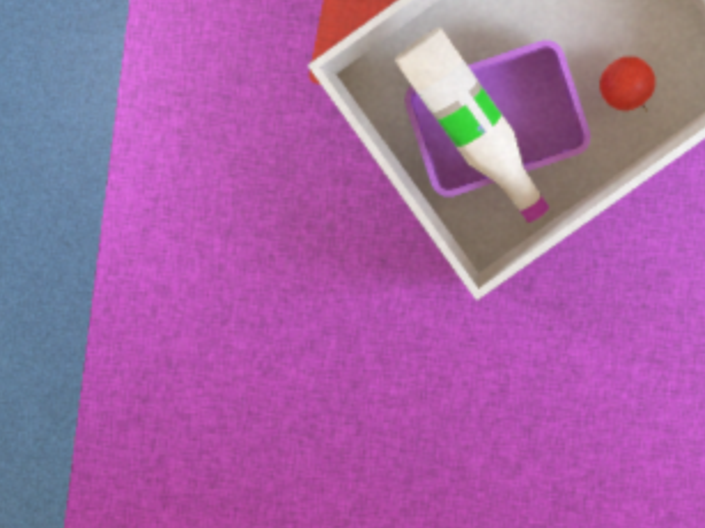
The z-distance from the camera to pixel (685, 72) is 155 cm.
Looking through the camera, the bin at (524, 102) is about 157 cm away.
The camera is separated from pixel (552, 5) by 156 cm.
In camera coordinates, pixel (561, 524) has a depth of 162 cm.
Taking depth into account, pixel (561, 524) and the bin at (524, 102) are 50 cm apart.
